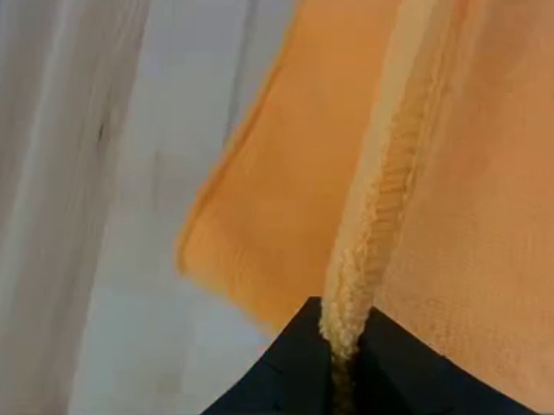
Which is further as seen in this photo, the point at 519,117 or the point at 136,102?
the point at 136,102

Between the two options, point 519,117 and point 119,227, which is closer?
point 519,117

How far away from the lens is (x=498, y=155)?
0.16 metres

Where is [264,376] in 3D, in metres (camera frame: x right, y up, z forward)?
(-0.002, -0.024, 0.068)

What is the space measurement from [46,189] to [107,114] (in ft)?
0.13

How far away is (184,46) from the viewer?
0.21m

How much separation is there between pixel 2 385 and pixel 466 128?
7.90 inches

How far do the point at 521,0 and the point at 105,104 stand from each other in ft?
0.54

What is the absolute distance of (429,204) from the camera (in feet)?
0.51

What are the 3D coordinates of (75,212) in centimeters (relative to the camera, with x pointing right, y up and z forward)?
(-8.3, -0.2, 20.5)

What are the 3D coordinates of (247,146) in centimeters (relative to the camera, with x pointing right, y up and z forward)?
(-1.1, 2.3, 19.0)

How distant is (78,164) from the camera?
8.25 inches

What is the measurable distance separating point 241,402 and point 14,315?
17.5 centimetres

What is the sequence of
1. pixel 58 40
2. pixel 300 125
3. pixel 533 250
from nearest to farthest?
1. pixel 533 250
2. pixel 300 125
3. pixel 58 40

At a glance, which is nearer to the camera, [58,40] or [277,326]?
[277,326]

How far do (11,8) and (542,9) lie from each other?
228 mm

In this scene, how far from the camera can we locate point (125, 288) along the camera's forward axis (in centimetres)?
19.2

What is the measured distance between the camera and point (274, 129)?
18.7cm

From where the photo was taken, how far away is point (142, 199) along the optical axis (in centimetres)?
19.9

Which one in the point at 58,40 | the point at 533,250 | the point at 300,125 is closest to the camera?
the point at 533,250

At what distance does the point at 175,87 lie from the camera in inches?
8.14

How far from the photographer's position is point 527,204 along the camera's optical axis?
0.15m

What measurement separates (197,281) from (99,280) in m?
0.04
